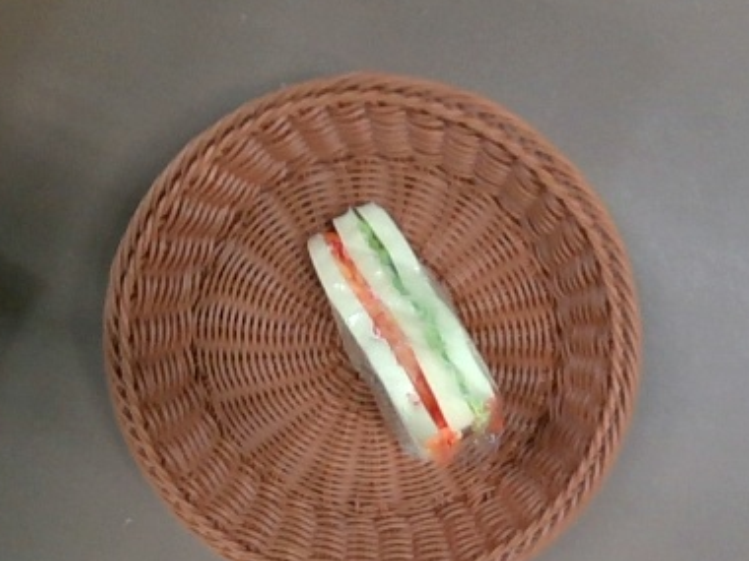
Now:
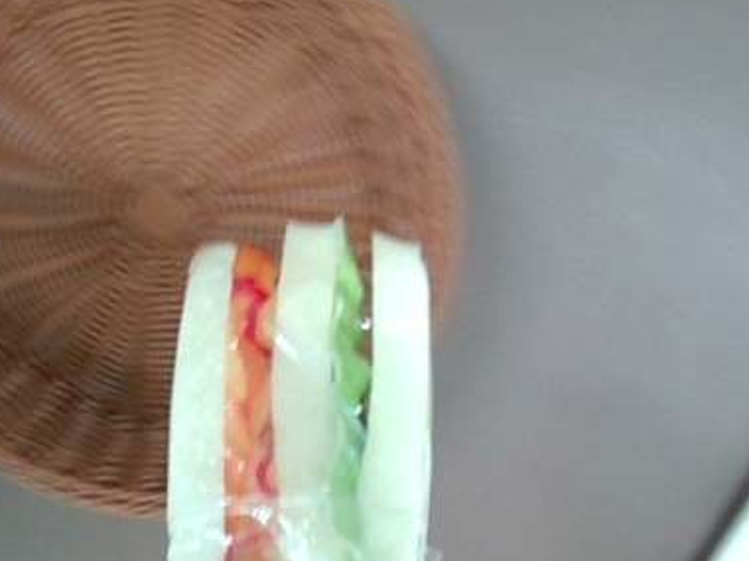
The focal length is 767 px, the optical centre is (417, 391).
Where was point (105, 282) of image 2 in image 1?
[317, 399]
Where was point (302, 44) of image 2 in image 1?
[506, 213]
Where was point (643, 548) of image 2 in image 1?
out of view
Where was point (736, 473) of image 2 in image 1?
out of view
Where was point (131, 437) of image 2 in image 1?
[330, 532]
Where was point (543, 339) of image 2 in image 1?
[682, 455]
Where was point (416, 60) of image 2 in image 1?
[618, 243]
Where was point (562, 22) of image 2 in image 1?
[716, 200]
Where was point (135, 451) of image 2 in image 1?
[336, 545]
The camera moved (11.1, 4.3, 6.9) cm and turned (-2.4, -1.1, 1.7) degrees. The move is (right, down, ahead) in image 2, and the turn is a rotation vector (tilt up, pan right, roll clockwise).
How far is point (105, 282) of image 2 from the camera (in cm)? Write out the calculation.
Same point in image 1: (317, 399)
Lens distortion: small
With the camera's turn undone = (317, 399) rotated by (2.4, 1.1, -1.7) degrees = (332, 370)
Parallax in x = 332 - 105 = 227 px
Pixels from centre = 332 - 417 = -85 px
Depth = (focal length × move right - pixels from centre × move ahead) / parallax = (767 × 11.1 - (-85) × 6.9) / 227 = (8513.7 - (-586.5)) / 227 = 9100.2 / 227 = 40.1 cm
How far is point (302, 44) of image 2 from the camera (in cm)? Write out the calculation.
Same point in image 1: (506, 213)
Lens distortion: small
With the camera's turn undone = (506, 213) rotated by (2.4, 1.1, -1.7) degrees = (516, 175)
Parallax in x = 516 - 302 = 214 px
Pixels from centre = 516 - 417 = 99 px
Depth = (focal length × move right - pixels from centre × move ahead) / parallax = (767 × 11.1 - 99 × 6.9) / 214 = (8513.7 - 683.1) / 214 = 7830.6 / 214 = 36.6 cm
